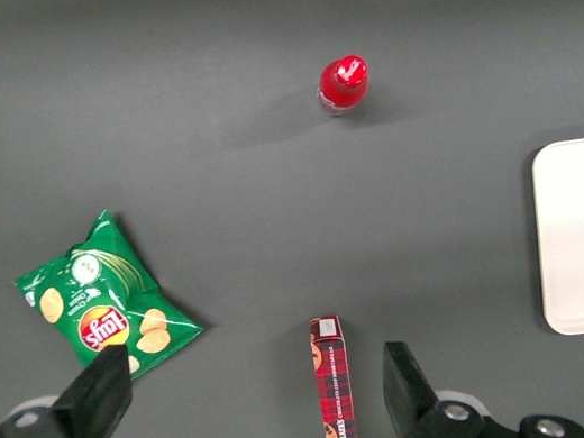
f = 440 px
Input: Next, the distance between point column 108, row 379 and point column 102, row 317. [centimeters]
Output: Approximately 44.7 centimeters
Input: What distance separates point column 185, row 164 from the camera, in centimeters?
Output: Approximately 59.1 centimeters
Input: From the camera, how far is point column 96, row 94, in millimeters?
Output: Approximately 577 millimeters
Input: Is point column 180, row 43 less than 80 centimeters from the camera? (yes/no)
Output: Yes
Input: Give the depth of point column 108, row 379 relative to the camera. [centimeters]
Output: Approximately 13.2 centimeters
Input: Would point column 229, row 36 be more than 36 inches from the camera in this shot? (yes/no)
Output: No
